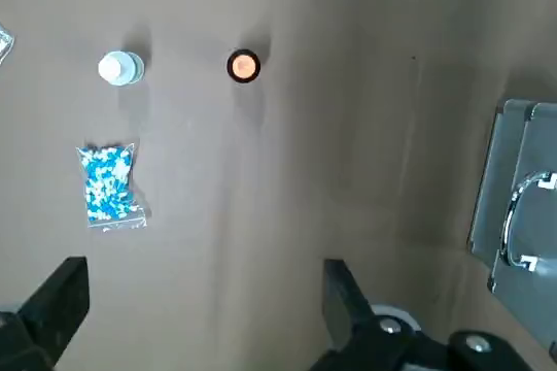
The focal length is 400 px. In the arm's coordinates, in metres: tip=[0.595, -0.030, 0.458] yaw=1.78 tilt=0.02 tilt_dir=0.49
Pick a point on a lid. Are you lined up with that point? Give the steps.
Lid: pixel (518, 210)
Going straight down, the gripper lands at: (227, 125)
Offset right in the image ≈ 0.328 m
Offset up in the image ≈ -0.076 m
Image right, in the arm's axes = (cos(yaw), sin(yaw)) = (cos(1.78), sin(1.78)) = (-0.208, 0.978)
Image up, in the arm's axes = (-sin(yaw), cos(yaw)) = (-0.978, -0.208)
Move = offset right · image right + offset up · image up = 0.328 · (-0.208, 0.978) + (-0.076) · (-0.978, -0.208) = (0.006, 0.337) m
Goal = tip + move = (0.595, -0.030) + (0.006, 0.337) = (0.601, 0.307) m
Distance to move = √(0.006² + 0.337²) = 0.337 m
Lined up (within 0.02 m)? 0.337 ≥ 0.02, so no
